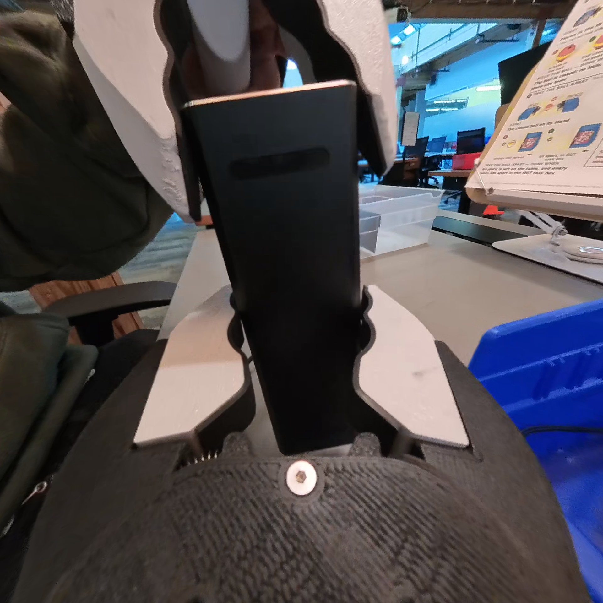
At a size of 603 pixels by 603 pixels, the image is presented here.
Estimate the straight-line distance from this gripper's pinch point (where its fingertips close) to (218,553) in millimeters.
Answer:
115

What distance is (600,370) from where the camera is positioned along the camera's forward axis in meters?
0.141

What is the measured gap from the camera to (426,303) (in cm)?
33.0

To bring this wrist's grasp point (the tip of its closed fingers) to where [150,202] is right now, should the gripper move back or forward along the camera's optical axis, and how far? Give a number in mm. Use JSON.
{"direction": "forward", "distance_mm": 83}

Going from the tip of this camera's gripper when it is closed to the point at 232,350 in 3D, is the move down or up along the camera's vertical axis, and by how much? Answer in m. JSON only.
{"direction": "down", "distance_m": 0.024}

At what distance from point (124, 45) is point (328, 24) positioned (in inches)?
2.34

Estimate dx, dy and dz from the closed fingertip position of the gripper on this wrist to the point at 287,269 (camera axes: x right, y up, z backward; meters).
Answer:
(-0.005, 0.004, 0.052)

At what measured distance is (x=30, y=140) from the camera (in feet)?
0.571

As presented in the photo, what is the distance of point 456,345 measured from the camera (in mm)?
256

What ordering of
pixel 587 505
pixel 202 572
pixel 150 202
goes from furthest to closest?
pixel 150 202, pixel 587 505, pixel 202 572

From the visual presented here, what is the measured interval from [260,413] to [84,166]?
23.1cm

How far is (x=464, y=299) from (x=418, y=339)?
0.963 ft

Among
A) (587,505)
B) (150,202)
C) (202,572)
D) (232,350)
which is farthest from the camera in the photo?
(150,202)

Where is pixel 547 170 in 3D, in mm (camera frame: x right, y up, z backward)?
(339, 181, -348)

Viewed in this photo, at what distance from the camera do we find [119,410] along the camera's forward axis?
6.6 centimetres

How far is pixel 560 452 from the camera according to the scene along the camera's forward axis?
0.160 m

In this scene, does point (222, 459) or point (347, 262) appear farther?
point (347, 262)

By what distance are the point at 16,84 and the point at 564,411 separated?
1.184 ft

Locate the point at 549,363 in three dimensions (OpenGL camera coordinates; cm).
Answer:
(12.6, -3.2, -12.8)

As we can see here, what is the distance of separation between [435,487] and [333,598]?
2.5 cm

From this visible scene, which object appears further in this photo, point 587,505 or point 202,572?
point 587,505

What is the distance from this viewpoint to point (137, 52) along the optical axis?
6.9cm

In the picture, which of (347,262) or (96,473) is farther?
(347,262)

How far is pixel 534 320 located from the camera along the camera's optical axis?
0.383ft

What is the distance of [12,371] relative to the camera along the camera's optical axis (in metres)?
0.204

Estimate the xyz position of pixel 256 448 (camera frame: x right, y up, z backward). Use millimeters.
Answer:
(-32, -105, -181)

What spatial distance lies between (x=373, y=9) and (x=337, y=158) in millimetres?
51
